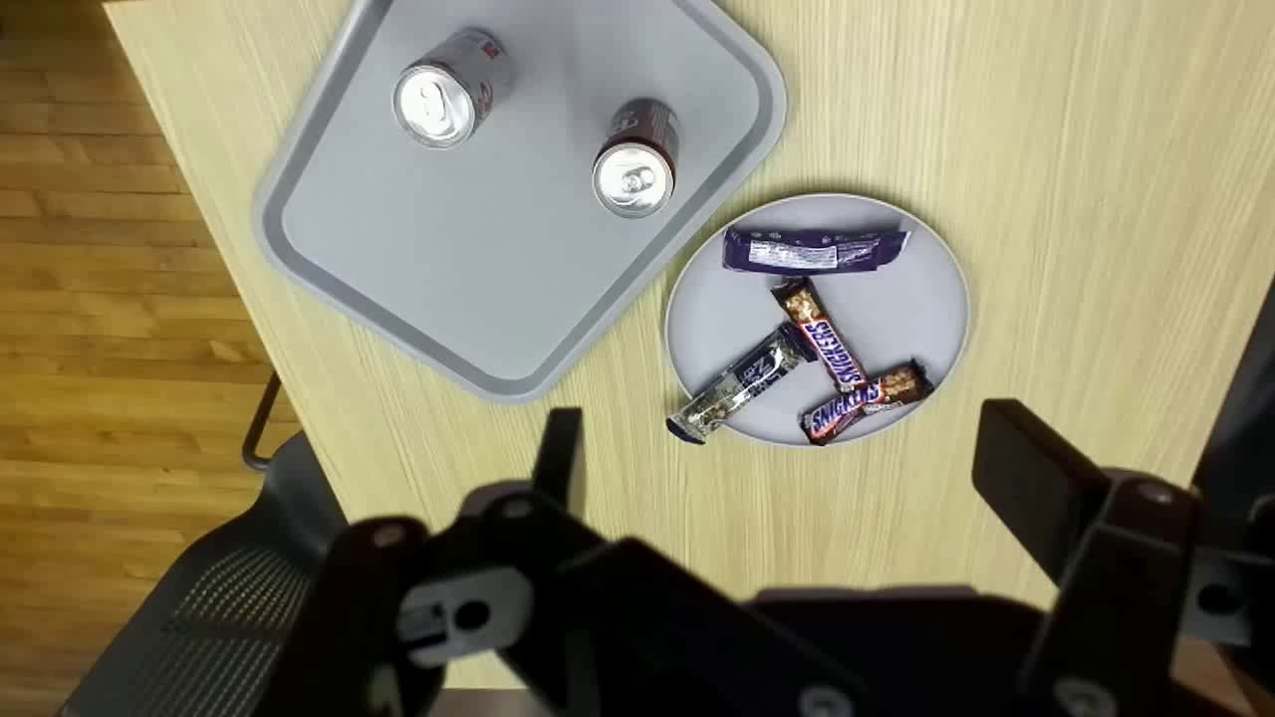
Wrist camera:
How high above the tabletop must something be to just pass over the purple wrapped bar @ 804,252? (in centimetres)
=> 3.3 cm
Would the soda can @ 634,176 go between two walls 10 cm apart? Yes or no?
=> yes
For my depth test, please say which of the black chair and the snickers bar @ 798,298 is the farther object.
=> the black chair
